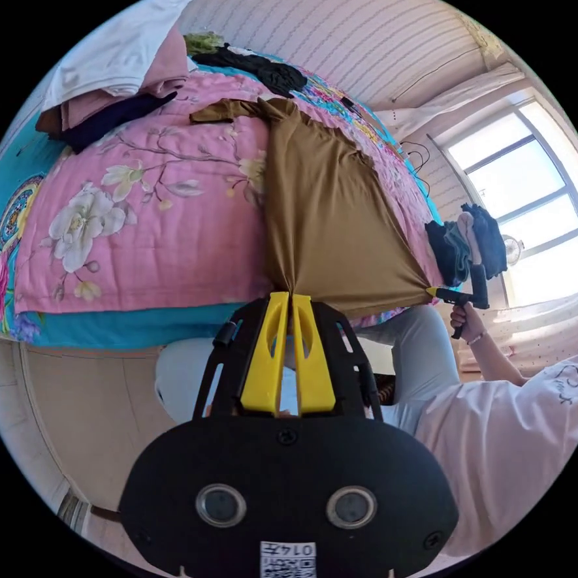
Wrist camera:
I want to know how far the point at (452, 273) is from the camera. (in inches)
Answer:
About 24.2 inches
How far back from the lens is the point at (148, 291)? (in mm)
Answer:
About 188 millimetres
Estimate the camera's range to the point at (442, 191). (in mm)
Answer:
About 1306 millimetres
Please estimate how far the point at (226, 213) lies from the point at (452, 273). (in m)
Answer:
About 0.891 metres
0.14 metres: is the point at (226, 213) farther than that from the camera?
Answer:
Yep
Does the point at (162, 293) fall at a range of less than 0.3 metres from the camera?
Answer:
Yep
